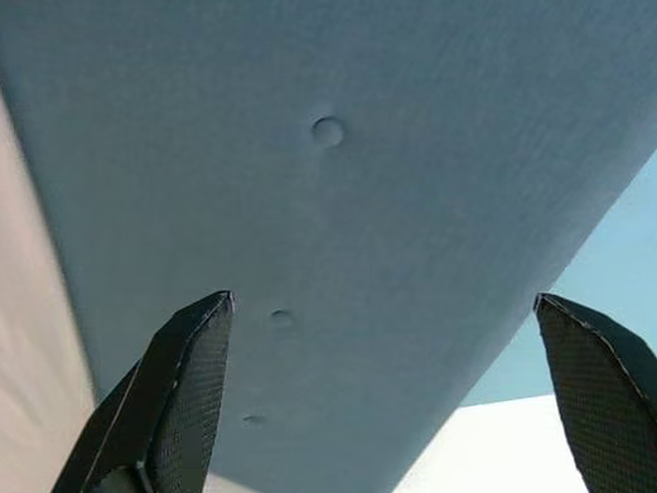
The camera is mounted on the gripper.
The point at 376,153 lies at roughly 13.9 inches from the camera.
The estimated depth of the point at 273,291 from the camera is 18.7 inches.
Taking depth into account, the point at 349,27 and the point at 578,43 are 5.1 inches apart.
